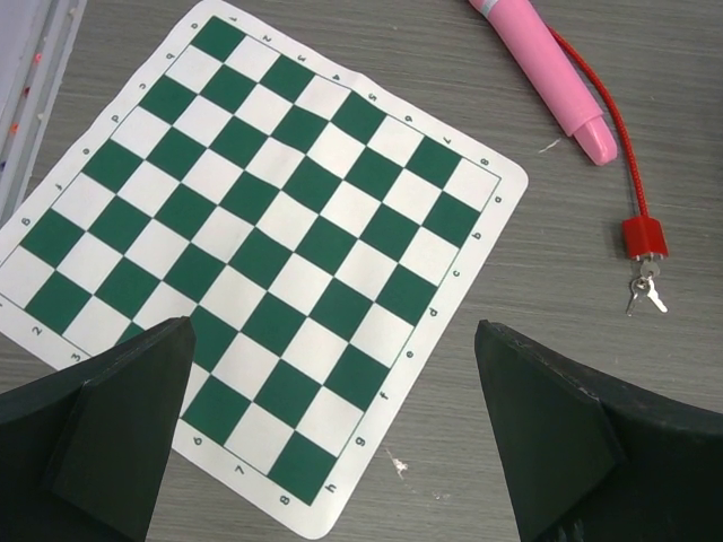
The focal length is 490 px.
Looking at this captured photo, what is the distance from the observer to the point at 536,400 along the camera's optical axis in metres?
0.107

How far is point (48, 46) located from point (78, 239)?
0.206m

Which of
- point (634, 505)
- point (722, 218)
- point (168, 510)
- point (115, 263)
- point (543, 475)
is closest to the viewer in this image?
point (634, 505)

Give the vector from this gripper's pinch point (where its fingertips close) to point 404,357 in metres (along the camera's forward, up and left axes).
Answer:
(0.219, -0.046, -0.041)

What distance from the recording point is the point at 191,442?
0.340m

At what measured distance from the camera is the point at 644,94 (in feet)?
1.472

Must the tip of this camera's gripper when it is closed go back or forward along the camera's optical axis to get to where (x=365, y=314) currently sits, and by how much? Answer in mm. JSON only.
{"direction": "forward", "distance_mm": 225}

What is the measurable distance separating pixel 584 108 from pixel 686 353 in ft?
0.691

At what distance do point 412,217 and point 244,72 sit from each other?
0.195 m

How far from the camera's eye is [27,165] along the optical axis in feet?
1.279

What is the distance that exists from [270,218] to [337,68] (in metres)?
0.152

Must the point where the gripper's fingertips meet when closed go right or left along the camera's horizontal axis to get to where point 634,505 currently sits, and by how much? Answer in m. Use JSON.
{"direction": "right", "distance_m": 0.049}

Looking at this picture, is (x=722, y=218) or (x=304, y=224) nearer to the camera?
(x=304, y=224)

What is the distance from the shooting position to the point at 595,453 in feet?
0.272

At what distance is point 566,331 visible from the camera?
385 millimetres

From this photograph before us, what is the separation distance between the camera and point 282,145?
405 mm

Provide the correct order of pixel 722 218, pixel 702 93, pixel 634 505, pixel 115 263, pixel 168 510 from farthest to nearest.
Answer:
pixel 702 93
pixel 722 218
pixel 115 263
pixel 168 510
pixel 634 505

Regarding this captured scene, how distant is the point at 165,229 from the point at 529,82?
0.340 m

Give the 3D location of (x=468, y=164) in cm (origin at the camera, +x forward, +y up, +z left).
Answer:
(41.4, 9.0, -8.9)

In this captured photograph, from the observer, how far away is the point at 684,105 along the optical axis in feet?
1.473

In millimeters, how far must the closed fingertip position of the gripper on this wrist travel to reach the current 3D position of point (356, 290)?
229

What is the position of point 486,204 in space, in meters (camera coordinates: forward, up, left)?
(0.406, 0.054, -0.102)

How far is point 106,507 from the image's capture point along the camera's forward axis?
3.66 inches

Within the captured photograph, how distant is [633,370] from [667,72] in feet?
0.920

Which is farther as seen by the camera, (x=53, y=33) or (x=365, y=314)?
(x=53, y=33)

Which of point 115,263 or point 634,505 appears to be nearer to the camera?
point 634,505

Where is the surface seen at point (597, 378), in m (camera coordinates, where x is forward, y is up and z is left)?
(0.097, -0.021, -0.046)
